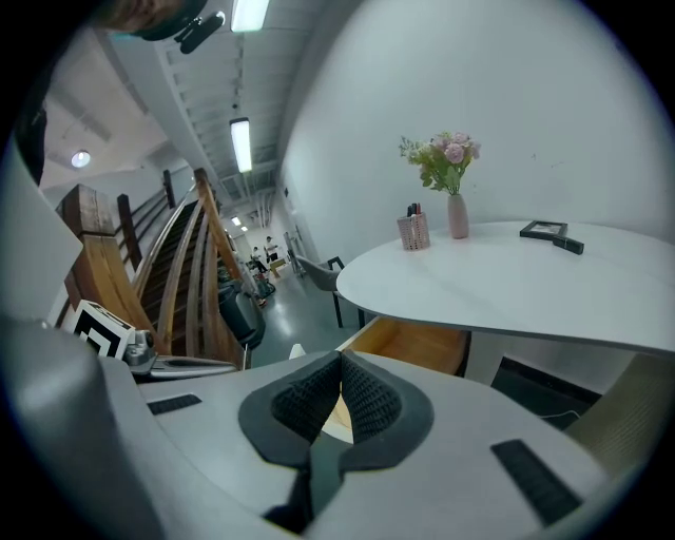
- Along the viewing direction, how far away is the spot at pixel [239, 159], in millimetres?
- Approximately 1787mm.
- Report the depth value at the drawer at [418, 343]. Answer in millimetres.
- Approximately 405mm.
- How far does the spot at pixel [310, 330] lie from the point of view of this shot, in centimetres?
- Approximately 164.1cm.
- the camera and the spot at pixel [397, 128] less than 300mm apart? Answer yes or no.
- No.
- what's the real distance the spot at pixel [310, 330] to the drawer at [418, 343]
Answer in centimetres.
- Approximately 141.9cm.
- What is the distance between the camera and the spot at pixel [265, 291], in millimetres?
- Approximately 3260mm.
